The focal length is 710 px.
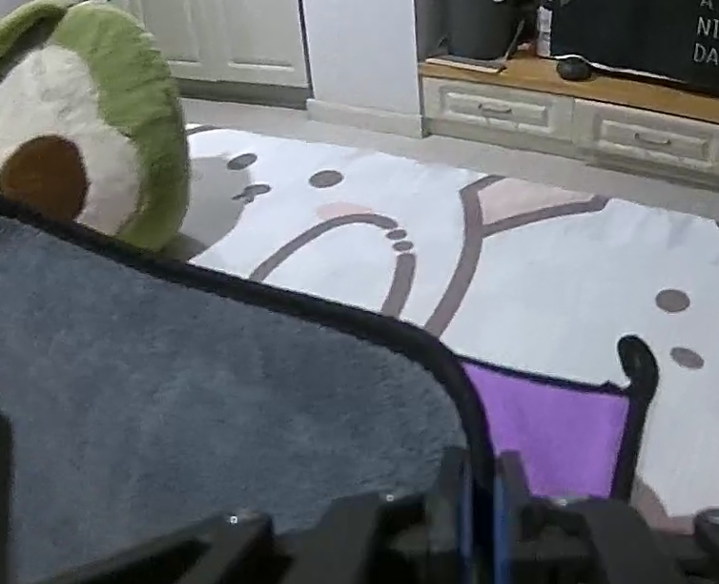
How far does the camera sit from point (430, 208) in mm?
469

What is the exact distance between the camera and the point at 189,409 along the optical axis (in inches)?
7.56

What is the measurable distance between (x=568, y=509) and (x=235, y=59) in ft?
8.89

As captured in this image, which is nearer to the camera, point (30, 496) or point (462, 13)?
point (30, 496)

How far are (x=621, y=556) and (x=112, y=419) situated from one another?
0.17 meters

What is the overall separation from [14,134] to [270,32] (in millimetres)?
2166

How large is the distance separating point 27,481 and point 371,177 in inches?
13.89

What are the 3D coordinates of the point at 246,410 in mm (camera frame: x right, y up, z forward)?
(-30, -31, 183)

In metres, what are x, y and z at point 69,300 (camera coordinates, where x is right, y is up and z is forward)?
(-0.096, -0.002, 0.219)

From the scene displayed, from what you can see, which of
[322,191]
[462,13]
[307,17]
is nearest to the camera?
[322,191]

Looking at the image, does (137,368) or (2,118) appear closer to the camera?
(137,368)

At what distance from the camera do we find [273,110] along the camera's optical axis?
8.523 feet

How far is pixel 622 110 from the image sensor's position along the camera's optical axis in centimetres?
186.0

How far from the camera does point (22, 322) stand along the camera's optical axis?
22.7 centimetres

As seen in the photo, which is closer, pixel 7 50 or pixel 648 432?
pixel 648 432

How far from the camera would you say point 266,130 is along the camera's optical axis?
8.087 ft

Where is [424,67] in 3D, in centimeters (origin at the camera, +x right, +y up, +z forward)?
(19.0, 70.5, 214.9)

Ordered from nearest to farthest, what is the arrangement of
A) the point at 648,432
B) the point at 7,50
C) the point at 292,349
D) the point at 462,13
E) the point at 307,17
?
1. the point at 292,349
2. the point at 648,432
3. the point at 7,50
4. the point at 462,13
5. the point at 307,17

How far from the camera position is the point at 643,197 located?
184.2 cm

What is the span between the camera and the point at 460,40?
6.896ft

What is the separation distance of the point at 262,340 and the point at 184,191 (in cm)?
29.5

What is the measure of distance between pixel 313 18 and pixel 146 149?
2007 mm

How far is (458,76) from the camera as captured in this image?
2.10 m
